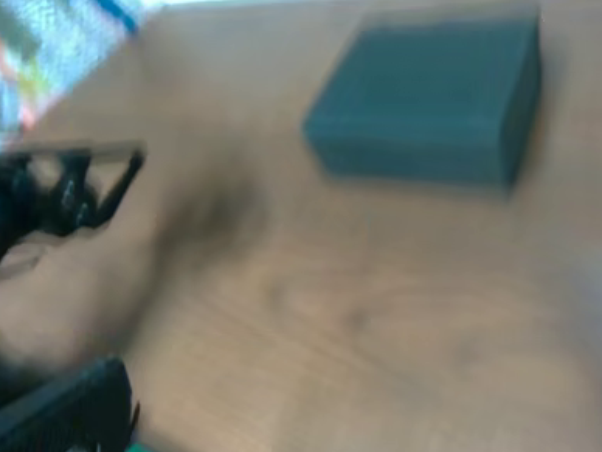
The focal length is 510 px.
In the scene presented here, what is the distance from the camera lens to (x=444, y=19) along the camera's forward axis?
2.205 feet

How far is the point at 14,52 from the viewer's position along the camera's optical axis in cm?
98.7

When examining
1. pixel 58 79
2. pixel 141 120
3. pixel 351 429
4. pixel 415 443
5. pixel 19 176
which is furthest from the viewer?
pixel 58 79

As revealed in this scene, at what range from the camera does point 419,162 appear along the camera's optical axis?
18.28 inches

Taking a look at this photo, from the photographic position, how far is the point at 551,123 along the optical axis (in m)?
0.481

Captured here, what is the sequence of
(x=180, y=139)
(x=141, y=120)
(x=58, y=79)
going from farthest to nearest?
1. (x=58, y=79)
2. (x=141, y=120)
3. (x=180, y=139)

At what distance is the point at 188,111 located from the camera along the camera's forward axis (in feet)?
2.605

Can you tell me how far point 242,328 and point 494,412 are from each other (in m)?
0.242

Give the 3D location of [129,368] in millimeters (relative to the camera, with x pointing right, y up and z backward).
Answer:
(-165, -139, -521)

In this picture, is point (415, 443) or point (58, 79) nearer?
point (415, 443)

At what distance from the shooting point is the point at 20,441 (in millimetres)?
76

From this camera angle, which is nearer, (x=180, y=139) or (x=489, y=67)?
(x=489, y=67)

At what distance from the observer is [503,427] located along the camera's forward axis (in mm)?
339

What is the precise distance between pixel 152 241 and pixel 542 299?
44.4 cm

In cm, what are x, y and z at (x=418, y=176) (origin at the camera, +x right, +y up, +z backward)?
(11.5, 4.9, -48.2)

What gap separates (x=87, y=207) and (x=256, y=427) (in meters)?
0.223

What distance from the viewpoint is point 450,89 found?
446mm

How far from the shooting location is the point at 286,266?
20.34 inches

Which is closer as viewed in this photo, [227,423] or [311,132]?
[227,423]

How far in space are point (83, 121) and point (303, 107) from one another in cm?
45.2

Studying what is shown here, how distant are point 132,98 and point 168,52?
0.435 feet

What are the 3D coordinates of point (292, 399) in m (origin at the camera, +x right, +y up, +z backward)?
(-0.005, -0.143, -0.424)

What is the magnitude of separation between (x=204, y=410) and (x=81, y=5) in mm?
920
